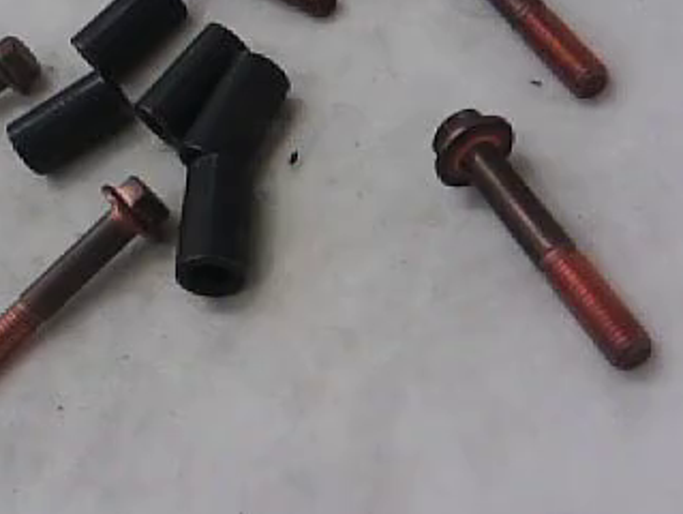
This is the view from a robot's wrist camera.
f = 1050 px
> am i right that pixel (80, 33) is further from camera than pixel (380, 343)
yes
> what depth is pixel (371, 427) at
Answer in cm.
22.3 cm
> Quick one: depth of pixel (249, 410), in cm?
23.7 cm
